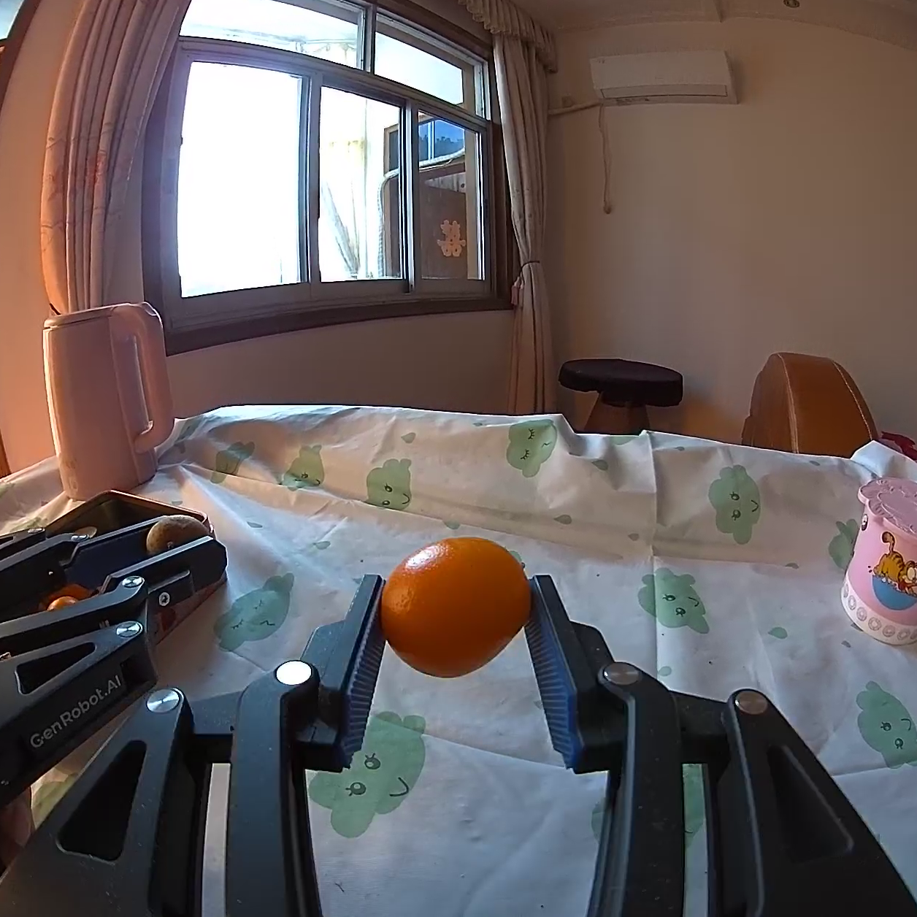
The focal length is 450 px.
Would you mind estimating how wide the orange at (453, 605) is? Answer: 3.7 centimeters
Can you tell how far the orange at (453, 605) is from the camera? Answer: Depth: 10.0 centimeters.
